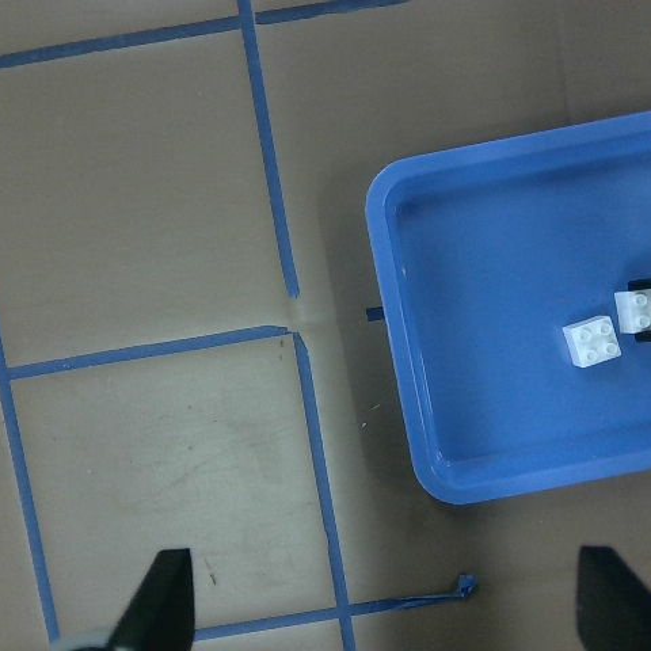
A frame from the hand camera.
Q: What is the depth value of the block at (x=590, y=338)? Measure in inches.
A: Roughly 19.3 inches
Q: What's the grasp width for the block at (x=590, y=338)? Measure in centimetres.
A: Roughly 3.6 centimetres
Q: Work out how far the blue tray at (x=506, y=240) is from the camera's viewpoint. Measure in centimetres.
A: Roughly 50.3 centimetres
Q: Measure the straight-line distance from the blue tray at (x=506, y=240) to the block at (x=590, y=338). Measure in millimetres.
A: Roughly 100 millimetres
